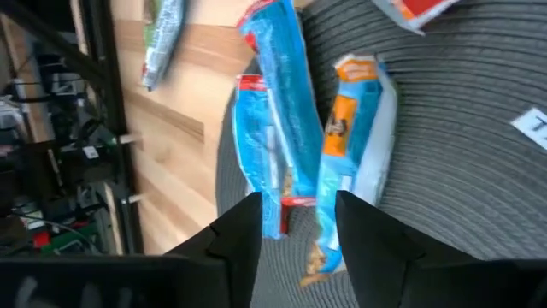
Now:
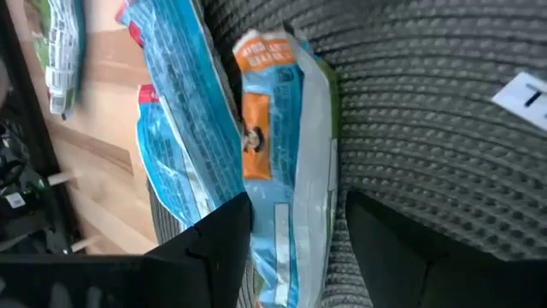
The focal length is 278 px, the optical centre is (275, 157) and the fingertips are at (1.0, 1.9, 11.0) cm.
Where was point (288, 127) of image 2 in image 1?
[364, 122]
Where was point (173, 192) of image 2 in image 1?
[254, 159]
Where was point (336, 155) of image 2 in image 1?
[391, 148]
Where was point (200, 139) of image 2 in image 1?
[293, 122]
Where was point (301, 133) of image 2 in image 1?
[372, 128]
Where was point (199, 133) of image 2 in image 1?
[292, 118]
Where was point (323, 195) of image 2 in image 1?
[377, 174]
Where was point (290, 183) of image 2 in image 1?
[356, 162]
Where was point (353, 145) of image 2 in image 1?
[405, 142]
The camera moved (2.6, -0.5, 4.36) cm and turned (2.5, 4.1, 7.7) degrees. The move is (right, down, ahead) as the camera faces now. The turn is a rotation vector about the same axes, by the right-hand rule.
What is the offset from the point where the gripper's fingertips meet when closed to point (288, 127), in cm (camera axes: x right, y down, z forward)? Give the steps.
In image 1: (364, 122)
Lens distortion: small
With the camera's turn undone = (364, 122) rotated by (-2.5, -4.1, -7.7) degrees = (338, 125)
Shift in x = 338 - 288 = 50 px
Pixels from centre = 338 - 275 = 63 px
Depth = (focal length * move right - pixels from centre * move ahead) / shift = (278 * 2.6 - 63 * 4.36) / 50 = (722.8 - 274.68) / 50 = 448.12 / 50 = 9.0 cm
Right of the camera = (x - centre x) * depth / focal length = (288 - 275) * 9.0 / 278 = 0.4 cm
Down from the camera = (y - centre y) * depth / focal length = (127 - 157) * 9.0 / 278 = -1.0 cm
From the fingertips = (right, down, depth) - fingertips = (0.4, -1.0, 9.0) - (1.0, 1.9, 11.0) = (-0.6, -2.9, -2.0) cm
Between the fingers? no
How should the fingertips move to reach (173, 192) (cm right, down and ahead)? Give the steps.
In image 1: (254, 159)
Lens distortion: small
With the camera's turn undone = (254, 159) rotated by (-2.5, -4.1, -7.7) degrees = (235, 175)
Shift in x = 235 - 173 = 62 px
Pixels from centre = 235 - 275 = -40 px
Depth = (focal length * move right - pixels from centre * move ahead) / shift = (278 * 2.6 - (-40) * 4.36) / 62 = (722.8 - (-174.4)) / 62 = 897.2 / 62 = 14.5 cm
Right of the camera = (x - centre x) * depth / focal length = (173 - 275) * 14.5 / 278 = -5.3 cm
Down from the camera = (y - centre y) * depth / focal length = (192 - 157) * 14.5 / 278 = 1.8 cm
From the fingertips = (right, down, depth) - fingertips = (-5.3, 1.8, 14.5) - (1.0, 1.9, 11.0) = (-6.3, -0.1, 3.5) cm
Between the fingers? no
